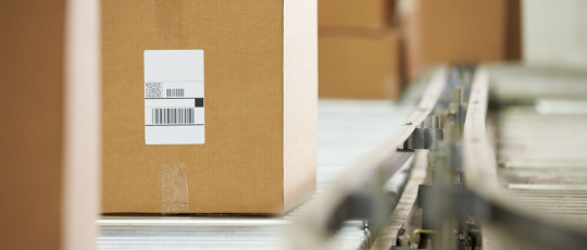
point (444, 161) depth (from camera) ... 1.45 meters
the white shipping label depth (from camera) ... 1.45 meters
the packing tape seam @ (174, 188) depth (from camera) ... 1.46 meters
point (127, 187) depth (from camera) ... 1.47 meters
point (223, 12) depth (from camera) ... 1.43 meters
